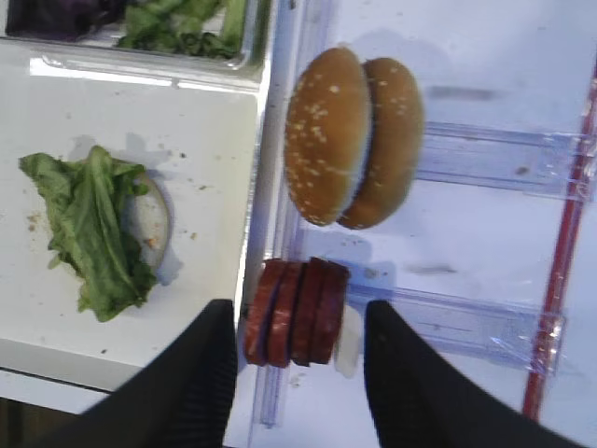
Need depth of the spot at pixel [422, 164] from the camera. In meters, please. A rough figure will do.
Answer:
0.29
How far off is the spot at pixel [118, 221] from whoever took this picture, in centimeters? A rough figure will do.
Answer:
29
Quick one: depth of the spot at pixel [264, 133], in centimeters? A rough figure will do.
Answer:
29
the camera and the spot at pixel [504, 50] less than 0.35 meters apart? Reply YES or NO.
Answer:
YES
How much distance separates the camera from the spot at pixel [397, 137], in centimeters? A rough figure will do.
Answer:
21
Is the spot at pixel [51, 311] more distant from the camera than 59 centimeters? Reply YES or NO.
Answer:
NO
